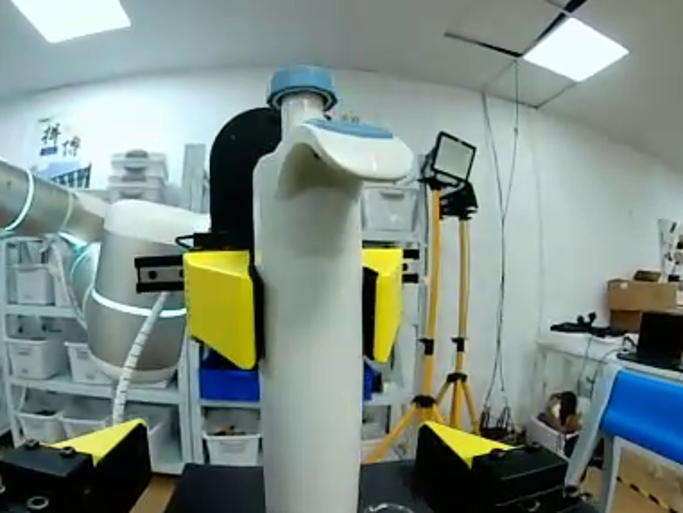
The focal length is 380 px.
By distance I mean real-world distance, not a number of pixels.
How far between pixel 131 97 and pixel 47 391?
2.087m

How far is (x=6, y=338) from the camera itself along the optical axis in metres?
1.455

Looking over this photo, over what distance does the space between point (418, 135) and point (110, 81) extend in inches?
89.23

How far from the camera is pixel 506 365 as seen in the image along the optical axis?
2.563 meters

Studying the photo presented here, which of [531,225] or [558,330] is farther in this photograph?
[531,225]

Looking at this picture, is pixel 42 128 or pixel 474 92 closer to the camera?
pixel 42 128

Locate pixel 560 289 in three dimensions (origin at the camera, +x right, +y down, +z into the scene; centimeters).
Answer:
(179.6, 21.9, 271.1)

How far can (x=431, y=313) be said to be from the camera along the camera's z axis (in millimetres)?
1801

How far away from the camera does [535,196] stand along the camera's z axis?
2.724 metres

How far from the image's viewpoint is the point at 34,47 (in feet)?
5.155

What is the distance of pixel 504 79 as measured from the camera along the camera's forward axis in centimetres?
246.3

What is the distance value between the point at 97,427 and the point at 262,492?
1554 millimetres

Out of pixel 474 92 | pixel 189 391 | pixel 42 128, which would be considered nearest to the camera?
pixel 189 391

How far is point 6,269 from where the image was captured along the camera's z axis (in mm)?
1548

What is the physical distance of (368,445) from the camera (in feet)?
6.050

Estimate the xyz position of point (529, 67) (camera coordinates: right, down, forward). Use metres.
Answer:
(1.393, -1.373, 2.243)

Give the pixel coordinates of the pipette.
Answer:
[309,413]

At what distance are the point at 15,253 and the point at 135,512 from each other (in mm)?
1881
